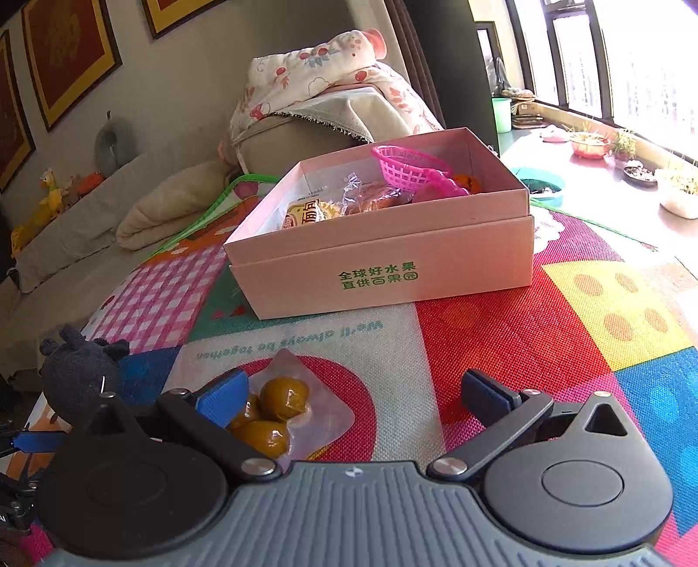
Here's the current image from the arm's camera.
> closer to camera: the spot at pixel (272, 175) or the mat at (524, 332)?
The mat at (524, 332)
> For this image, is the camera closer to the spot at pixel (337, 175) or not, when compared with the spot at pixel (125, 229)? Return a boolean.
True
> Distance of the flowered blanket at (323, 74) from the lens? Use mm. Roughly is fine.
455mm
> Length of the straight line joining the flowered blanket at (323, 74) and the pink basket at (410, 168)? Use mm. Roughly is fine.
339mm
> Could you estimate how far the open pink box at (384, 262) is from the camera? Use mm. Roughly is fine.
199mm
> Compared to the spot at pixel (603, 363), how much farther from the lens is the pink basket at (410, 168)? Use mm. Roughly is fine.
130mm
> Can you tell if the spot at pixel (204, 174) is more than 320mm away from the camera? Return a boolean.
True
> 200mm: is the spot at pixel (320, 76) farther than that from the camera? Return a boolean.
True
